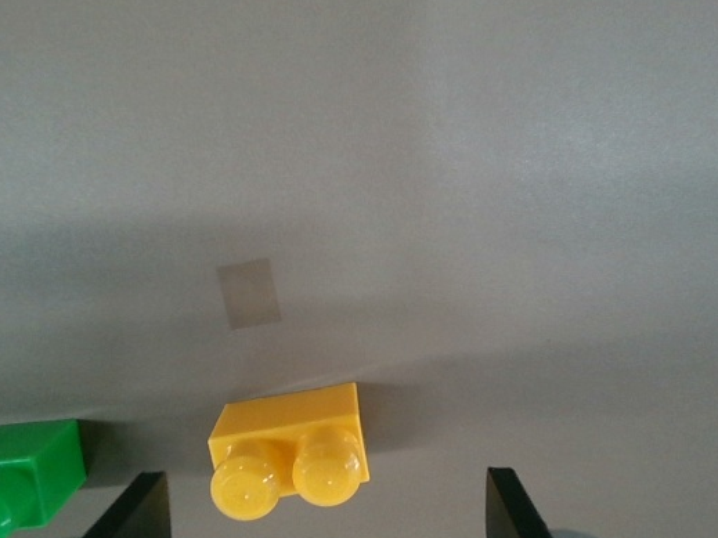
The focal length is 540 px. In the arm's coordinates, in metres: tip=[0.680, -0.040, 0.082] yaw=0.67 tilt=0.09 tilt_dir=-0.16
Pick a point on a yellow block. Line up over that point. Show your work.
Yellow block: pixel (278, 447)
Where the gripper would land: (330, 376)
Error right in the image: about -0.021 m
Error up in the image: about -0.017 m
Image right, in the arm's axes = (cos(yaw), sin(yaw)) = (cos(0.67), sin(0.67)) = (0.784, 0.621)
Image up, in the arm's axes = (-sin(yaw), cos(yaw)) = (-0.621, 0.784)
Move = error right * image right + error up * image up = -0.021 * (0.784, 0.621) + (-0.017) * (-0.621, 0.784) = (-0.006, -0.026) m
Target = tip + move = (0.680, -0.040) + (-0.006, -0.026) = (0.674, -0.066) m
Distance to move = sqrt((-0.006)^2 + (-0.026)^2) = 0.027 m
Lined up before the move (within 0.02 m)? 0.027 >= 0.02, so no
